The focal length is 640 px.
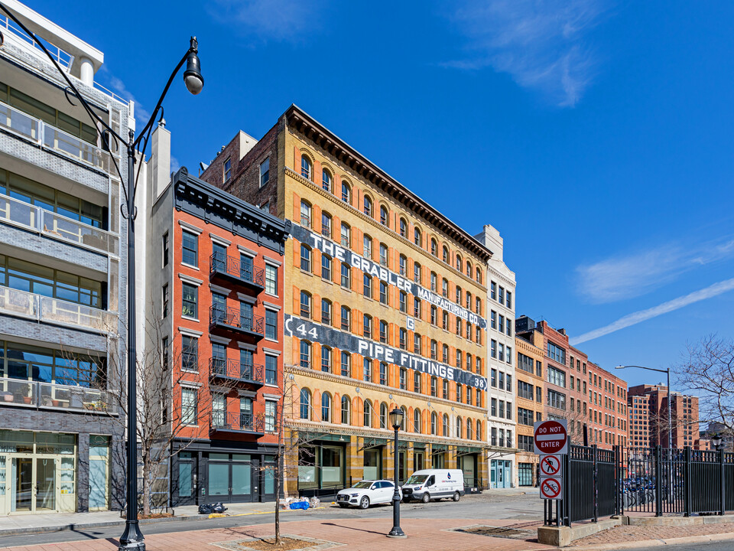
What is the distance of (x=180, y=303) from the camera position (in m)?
33.0

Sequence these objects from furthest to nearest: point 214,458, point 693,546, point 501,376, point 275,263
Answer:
point 501,376
point 275,263
point 214,458
point 693,546

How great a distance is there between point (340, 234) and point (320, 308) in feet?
19.4

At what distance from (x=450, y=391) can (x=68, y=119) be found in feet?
122

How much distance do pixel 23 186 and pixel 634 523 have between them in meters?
28.7

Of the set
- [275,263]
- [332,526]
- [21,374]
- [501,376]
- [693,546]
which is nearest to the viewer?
[693,546]

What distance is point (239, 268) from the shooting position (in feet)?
120

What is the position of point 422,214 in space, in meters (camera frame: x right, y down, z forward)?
(4.72, -5.18, 54.16)

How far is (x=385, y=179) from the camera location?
49.2 meters

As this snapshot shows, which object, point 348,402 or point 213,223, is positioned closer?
point 213,223

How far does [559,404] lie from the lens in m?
78.0

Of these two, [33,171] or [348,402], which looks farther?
[348,402]

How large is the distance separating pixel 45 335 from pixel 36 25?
16.3m

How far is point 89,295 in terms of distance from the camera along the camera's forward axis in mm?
31078

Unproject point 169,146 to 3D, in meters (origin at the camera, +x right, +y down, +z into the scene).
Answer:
(-11.57, -7.54, 37.22)

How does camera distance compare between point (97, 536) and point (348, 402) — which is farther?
point (348, 402)

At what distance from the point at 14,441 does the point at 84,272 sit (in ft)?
26.9

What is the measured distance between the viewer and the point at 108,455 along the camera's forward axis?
29.2m

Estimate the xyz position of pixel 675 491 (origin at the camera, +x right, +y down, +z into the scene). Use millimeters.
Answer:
(10501, 7352, 21641)

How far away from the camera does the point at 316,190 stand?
141ft

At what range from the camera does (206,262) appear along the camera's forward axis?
35.0m

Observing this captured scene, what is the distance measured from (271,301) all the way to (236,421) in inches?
297

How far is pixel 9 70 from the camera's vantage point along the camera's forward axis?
28.1 meters
